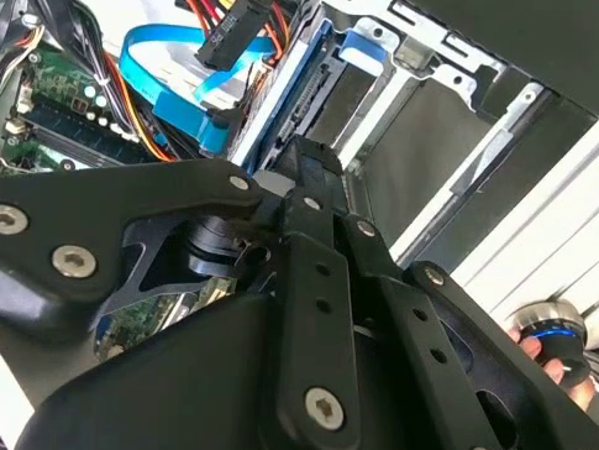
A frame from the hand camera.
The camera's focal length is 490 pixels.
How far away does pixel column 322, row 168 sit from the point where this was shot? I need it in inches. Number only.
6.0
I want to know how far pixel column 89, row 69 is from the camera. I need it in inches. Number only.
10.6
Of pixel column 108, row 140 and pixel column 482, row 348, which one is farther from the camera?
pixel column 108, row 140
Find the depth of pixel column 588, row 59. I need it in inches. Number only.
6.4
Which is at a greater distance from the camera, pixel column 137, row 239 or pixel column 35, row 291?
pixel column 137, row 239
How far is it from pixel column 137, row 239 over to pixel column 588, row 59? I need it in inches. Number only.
6.2
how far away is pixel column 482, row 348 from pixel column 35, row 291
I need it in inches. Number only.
3.5
